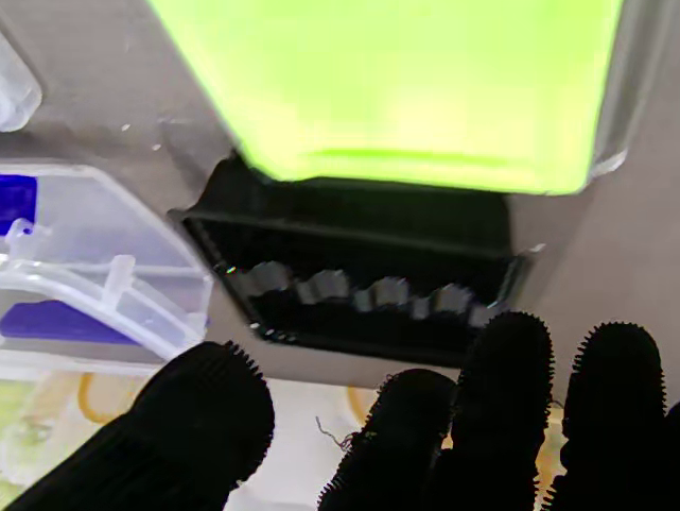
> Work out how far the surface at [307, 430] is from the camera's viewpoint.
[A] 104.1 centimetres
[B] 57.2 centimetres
B
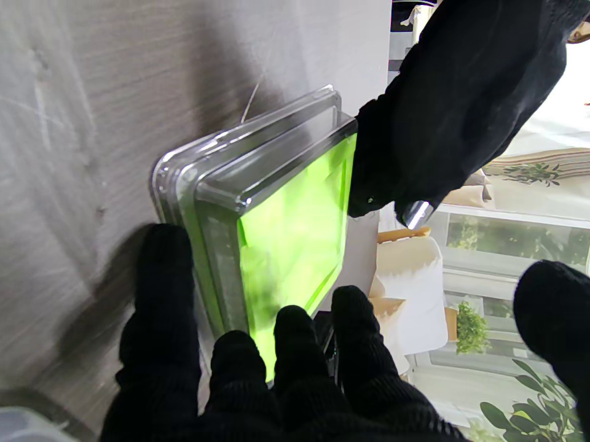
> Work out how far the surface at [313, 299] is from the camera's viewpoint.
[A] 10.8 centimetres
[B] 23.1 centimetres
B
